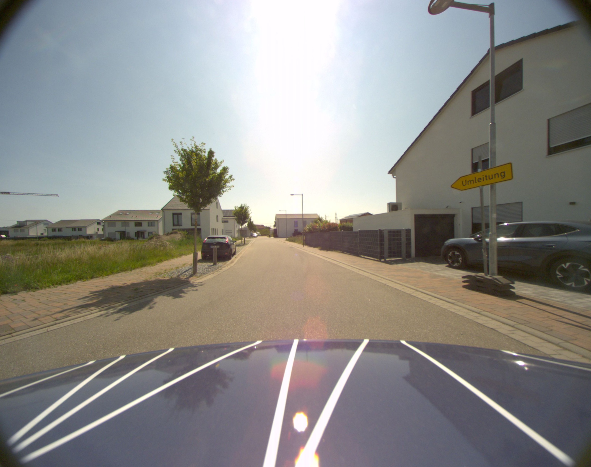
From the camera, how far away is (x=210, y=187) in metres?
8.77

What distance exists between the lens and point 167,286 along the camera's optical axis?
6.99 m

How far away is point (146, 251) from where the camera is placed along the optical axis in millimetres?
14588

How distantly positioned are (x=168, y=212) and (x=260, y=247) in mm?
23281

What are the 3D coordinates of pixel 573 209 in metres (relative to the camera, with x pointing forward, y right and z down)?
(6.87, 9.17, -0.88)

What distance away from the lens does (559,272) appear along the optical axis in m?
4.69

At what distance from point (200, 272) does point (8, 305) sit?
187 inches

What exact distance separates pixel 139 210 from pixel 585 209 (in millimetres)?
81765

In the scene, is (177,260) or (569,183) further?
(177,260)

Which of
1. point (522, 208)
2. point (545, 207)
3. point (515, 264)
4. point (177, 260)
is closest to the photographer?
point (515, 264)

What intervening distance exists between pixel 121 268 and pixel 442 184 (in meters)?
16.4

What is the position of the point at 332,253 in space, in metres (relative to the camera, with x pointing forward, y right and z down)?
(14.44, 2.48, 1.26)

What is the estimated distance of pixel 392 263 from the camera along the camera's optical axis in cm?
958

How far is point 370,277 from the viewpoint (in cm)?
716

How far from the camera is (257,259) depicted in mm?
13646

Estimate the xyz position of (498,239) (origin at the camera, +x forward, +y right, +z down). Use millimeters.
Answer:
(4611, 4483, 70)

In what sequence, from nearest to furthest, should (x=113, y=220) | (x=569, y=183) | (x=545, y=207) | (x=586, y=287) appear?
(x=586, y=287), (x=569, y=183), (x=545, y=207), (x=113, y=220)

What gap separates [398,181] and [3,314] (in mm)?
18391

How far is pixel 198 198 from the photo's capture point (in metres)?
8.99

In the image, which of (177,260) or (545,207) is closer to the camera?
(545,207)

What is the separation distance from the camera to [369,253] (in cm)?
1061

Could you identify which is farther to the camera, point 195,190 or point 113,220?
point 113,220

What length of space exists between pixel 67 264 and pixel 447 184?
18344 mm
